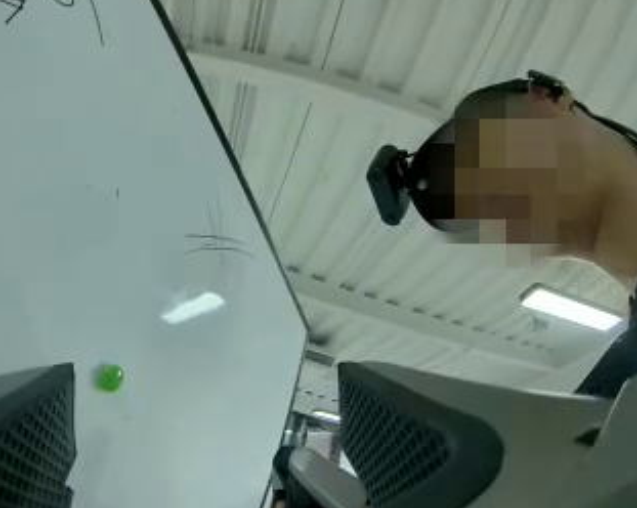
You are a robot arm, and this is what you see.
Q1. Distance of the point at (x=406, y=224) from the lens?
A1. 2.180 metres

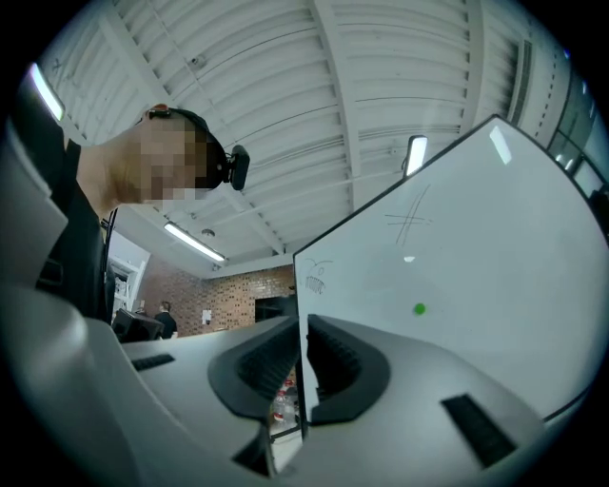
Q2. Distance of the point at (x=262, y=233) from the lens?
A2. 2.161 metres

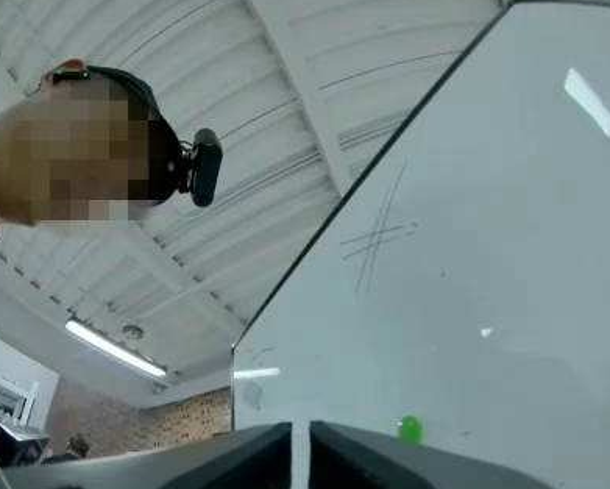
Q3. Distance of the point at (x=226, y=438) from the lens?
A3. 0.077 metres

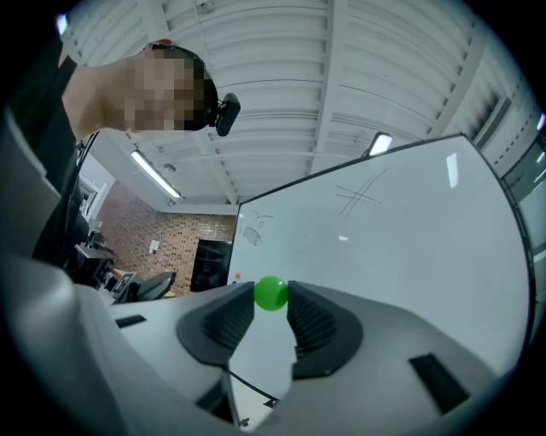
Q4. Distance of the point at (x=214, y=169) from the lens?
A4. 1.745 metres

